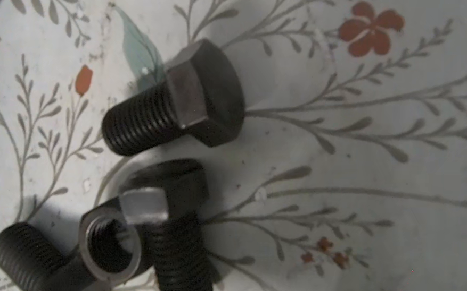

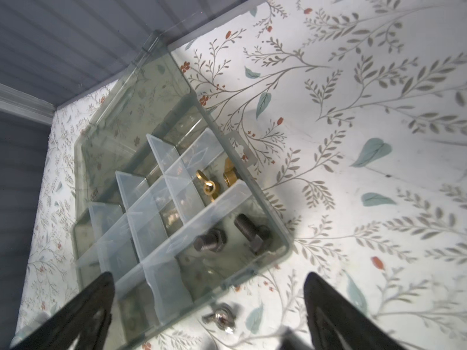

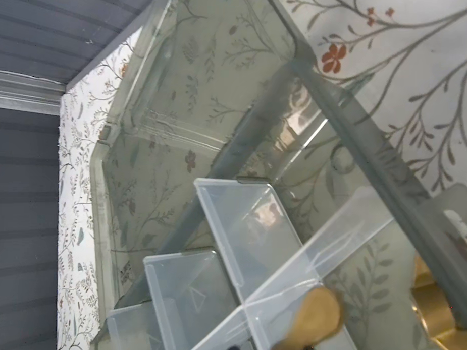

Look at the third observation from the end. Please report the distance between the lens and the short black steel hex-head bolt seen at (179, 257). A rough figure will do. 10 cm
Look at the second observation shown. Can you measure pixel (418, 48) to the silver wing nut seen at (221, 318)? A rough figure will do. 31 cm
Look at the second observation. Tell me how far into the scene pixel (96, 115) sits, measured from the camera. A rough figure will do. 39 cm
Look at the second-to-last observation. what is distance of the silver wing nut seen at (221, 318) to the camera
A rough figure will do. 22 cm
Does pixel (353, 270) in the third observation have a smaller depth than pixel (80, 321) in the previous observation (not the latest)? No
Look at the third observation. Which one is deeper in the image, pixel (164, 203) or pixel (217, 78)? Pixel (164, 203)
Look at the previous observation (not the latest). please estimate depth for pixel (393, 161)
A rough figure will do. 18 cm
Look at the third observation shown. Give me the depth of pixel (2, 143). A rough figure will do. 63 cm
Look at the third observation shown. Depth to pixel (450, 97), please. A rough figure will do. 13 cm
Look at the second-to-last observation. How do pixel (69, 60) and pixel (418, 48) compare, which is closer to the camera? Pixel (418, 48)
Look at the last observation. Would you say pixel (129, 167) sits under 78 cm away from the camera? Yes
